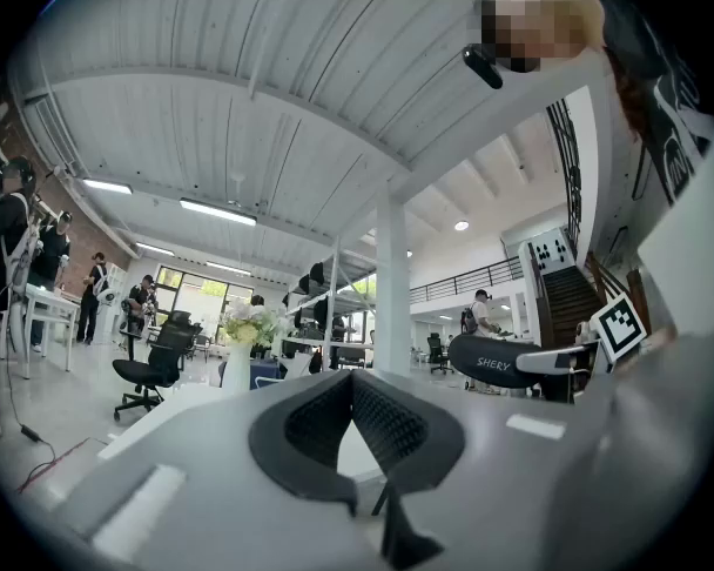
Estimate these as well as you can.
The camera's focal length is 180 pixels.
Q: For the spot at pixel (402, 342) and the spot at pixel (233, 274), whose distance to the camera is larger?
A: The spot at pixel (233, 274).
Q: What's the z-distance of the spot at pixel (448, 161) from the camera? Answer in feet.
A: 4.8 feet.
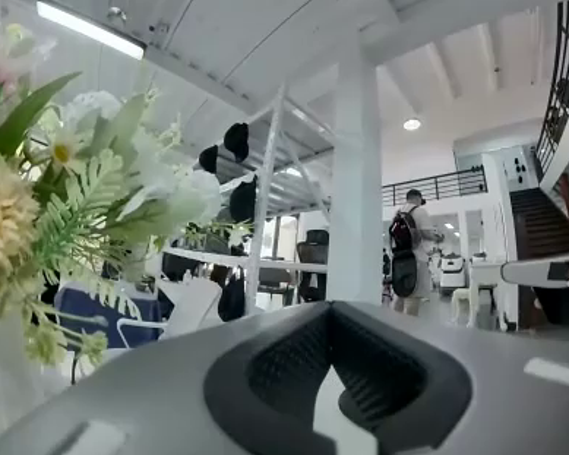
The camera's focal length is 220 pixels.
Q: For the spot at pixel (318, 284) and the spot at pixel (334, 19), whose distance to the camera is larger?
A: The spot at pixel (318, 284).
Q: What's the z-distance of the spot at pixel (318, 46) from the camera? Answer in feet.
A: 5.4 feet.
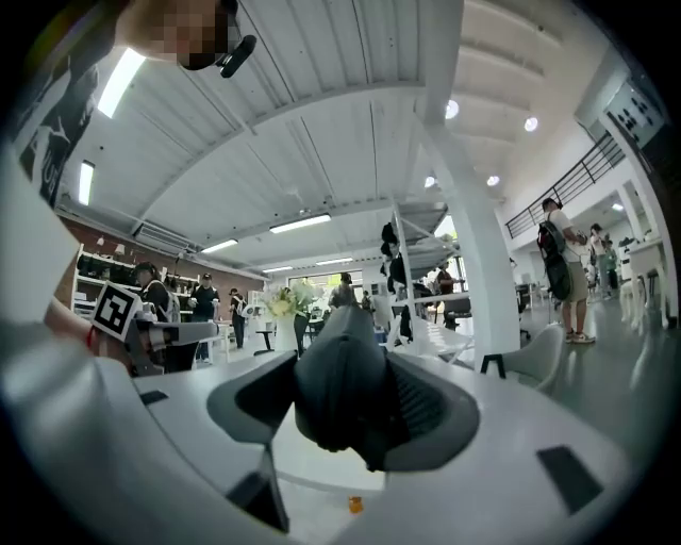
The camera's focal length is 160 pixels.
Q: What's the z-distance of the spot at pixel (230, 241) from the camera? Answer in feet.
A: 10.4 feet.
